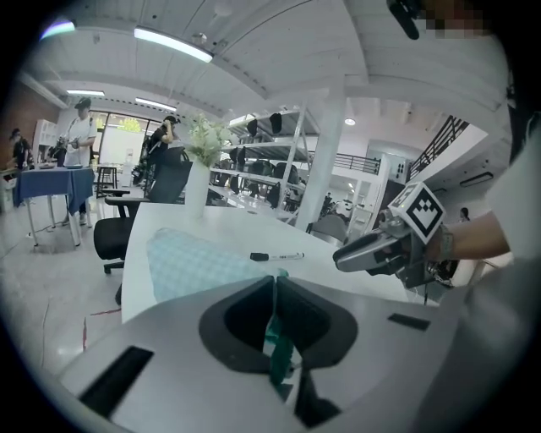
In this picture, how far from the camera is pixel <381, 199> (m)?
2.49 metres
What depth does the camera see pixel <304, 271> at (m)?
0.27 metres
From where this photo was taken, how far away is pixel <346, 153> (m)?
6.15 metres
